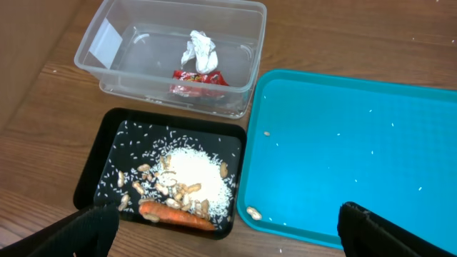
> fingertips to the teal tray seen at (359, 146) under 310 millimetres? Format: JSON
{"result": false}
